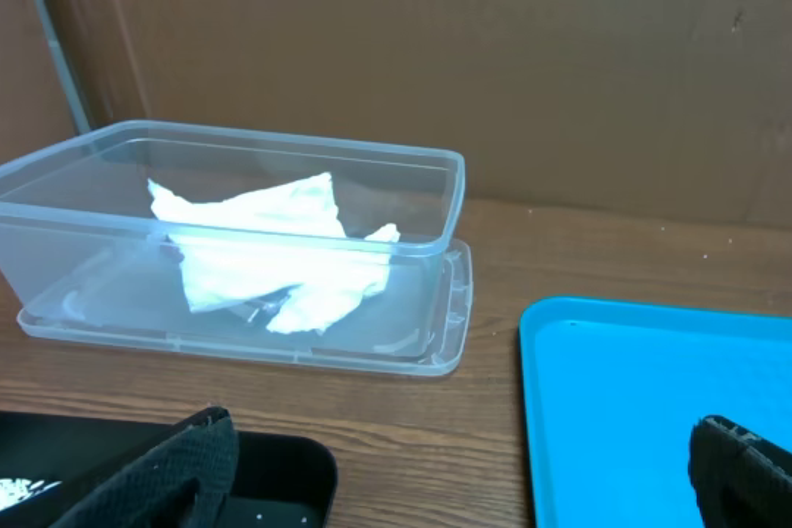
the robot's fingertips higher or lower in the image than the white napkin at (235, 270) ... lower
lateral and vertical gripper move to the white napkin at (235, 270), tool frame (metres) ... left by 0.16; down by 0.07
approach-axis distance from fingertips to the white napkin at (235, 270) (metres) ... 0.22
